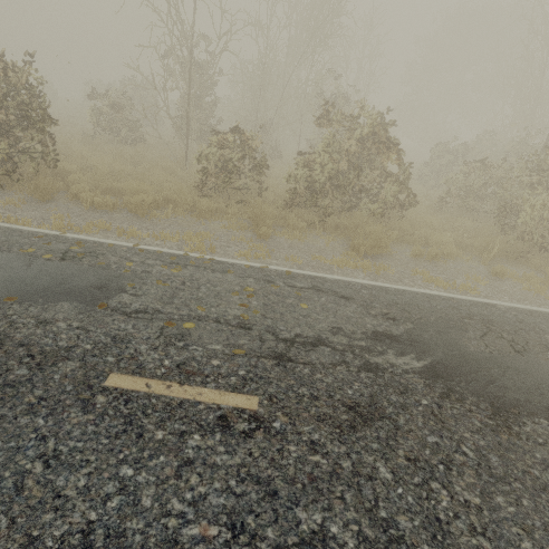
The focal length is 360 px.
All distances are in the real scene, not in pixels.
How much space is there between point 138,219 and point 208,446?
683 centimetres

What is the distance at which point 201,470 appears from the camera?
275 centimetres

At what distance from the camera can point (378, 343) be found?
15.8ft

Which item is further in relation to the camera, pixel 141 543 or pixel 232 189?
pixel 232 189

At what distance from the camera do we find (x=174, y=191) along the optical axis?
10.1 meters

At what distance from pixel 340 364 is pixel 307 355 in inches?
15.9

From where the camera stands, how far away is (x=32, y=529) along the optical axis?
2.19 meters

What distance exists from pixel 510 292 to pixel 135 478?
26.9 feet

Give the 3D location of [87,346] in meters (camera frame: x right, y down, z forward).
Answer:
(-2.05, 0.79, 3.79)

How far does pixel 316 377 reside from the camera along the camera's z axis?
397 centimetres

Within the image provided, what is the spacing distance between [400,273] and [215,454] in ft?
20.3

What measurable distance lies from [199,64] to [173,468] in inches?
690

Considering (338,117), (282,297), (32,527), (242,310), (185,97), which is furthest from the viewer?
(185,97)

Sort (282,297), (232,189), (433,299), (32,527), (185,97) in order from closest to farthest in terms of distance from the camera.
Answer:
(32,527)
(282,297)
(433,299)
(232,189)
(185,97)

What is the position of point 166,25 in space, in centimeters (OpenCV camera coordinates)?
(-378, -868, 1243)

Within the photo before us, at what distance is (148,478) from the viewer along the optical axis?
2.62m

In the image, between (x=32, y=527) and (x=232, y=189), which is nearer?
(x=32, y=527)

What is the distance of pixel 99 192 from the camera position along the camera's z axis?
941 cm

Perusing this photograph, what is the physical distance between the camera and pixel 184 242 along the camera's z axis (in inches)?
301
